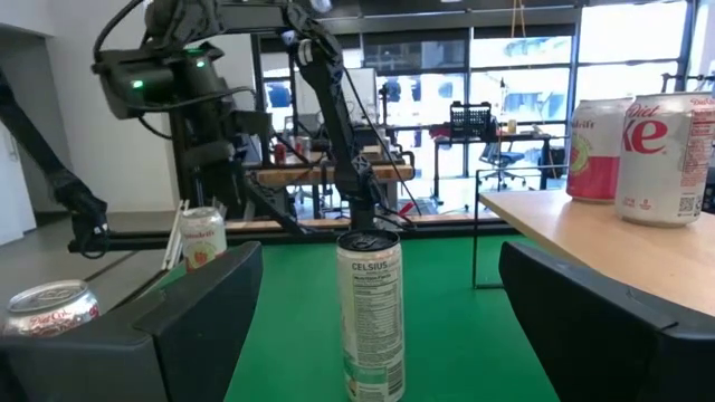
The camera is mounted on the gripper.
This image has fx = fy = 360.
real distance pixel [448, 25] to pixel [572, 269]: 465cm
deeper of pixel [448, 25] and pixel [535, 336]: pixel [448, 25]
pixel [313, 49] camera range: 64cm
